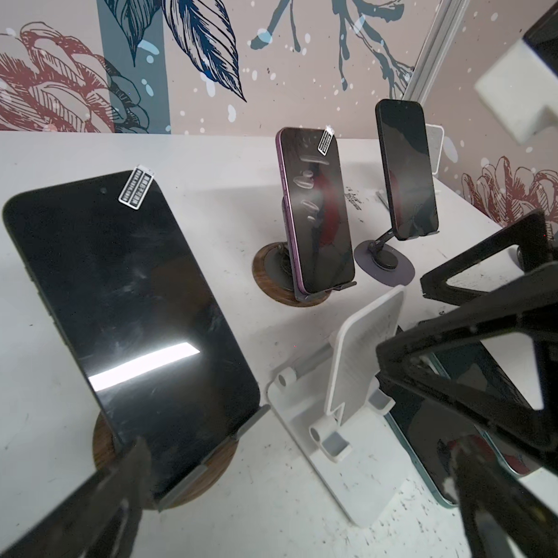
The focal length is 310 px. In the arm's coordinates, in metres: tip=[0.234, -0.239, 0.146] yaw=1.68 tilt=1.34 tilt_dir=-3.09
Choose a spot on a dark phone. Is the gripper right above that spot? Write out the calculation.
Dark phone: pixel (407, 169)
Spot straight below the gripper: (236, 555)
Offset right in the image: about 0.138 m
Offset up in the image: about 0.306 m
Image right, in the arm's axes = (cos(yaw), sin(yaw)) = (cos(1.68), sin(1.68)) = (-0.109, 0.994)
Image up, in the arm's axes = (-sin(yaw), cos(yaw)) = (-0.994, -0.109)
Move = offset right * image right + offset up * image up = 0.138 * (-0.109, 0.994) + 0.306 * (-0.994, -0.109) = (-0.319, 0.104) m
Target = tip + move = (0.234, -0.239) + (-0.319, 0.104) = (-0.085, -0.135) m
Distance to move = sqrt((-0.319)^2 + 0.104^2) = 0.336 m
Lined up (within 0.02 m)? 0.336 >= 0.02, so no
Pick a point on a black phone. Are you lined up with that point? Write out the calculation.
Black phone: pixel (129, 309)
Spot straight below the gripper: (236, 555)
Offset right in the image: about -0.076 m
Offset up in the image: about 0.071 m
Image right, in the arm's axes = (cos(yaw), sin(yaw)) = (cos(1.68), sin(1.68)) = (-0.109, 0.994)
Image up, in the arm's axes = (-sin(yaw), cos(yaw)) = (-0.994, -0.109)
Move = offset right * image right + offset up * image up = -0.076 * (-0.109, 0.994) + 0.071 * (-0.994, -0.109) = (-0.062, -0.083) m
Target = tip + move = (0.234, -0.239) + (-0.062, -0.083) = (0.172, -0.322) m
Distance to move = sqrt((-0.062)^2 + (-0.083)^2) = 0.104 m
Lined up (within 0.02 m)? 0.104 >= 0.02, so no
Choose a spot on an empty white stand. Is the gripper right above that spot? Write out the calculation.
Empty white stand: pixel (361, 357)
Spot straight below the gripper: (236, 555)
Offset right in the image: about 0.053 m
Offset up in the image: about 0.075 m
Image right, in the arm's axes = (cos(yaw), sin(yaw)) = (cos(1.68), sin(1.68)) = (-0.109, 0.994)
Image up, in the arm's axes = (-sin(yaw), cos(yaw)) = (-0.994, -0.109)
Move = offset right * image right + offset up * image up = 0.053 * (-0.109, 0.994) + 0.075 * (-0.994, -0.109) = (-0.080, 0.045) m
Target = tip + move = (0.234, -0.239) + (-0.080, 0.045) = (0.154, -0.194) m
Distance to move = sqrt((-0.080)^2 + 0.045^2) = 0.092 m
Lined up (within 0.02 m)? 0.092 >= 0.02, so no
